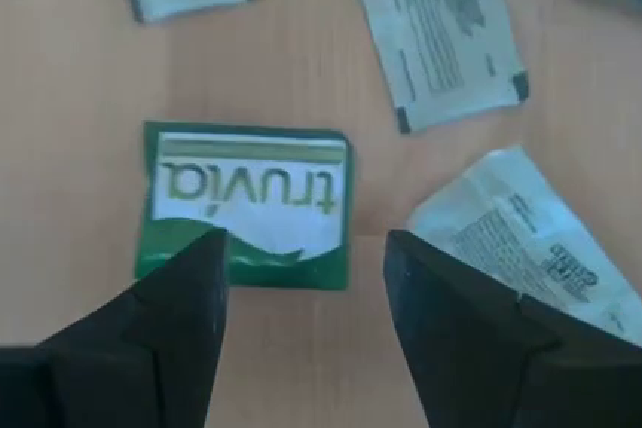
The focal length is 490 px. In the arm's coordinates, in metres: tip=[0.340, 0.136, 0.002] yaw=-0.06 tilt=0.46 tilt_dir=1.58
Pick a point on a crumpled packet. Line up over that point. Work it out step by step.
Crumpled packet: at (529, 260)
Spot straight below the gripper: (303, 255)
Gap right in the image ≈ 0.055 m
Gap up in the image ≈ -0.002 m
Image right, in the arm's axes = (cos(yaw), sin(yaw)) = (cos(-0.06), sin(-0.06)) = (0.998, -0.060)
Image up, in the arm's axes = (-sin(yaw), cos(yaw)) = (0.060, 0.998)
Move = gap right × image right + gap up × image up = 0.055 × (0.998, -0.060) + (-0.002) × (0.060, 0.998) = (0.055, -0.005) m
New position = tip + move = (0.340, 0.136) + (0.055, -0.005) = (0.395, 0.131) m
Distance to move = √(0.055² + (-0.005)²) = 0.055 m
Lined up to begin with (within 0.02 m)? 0.055 ≥ 0.02, so no
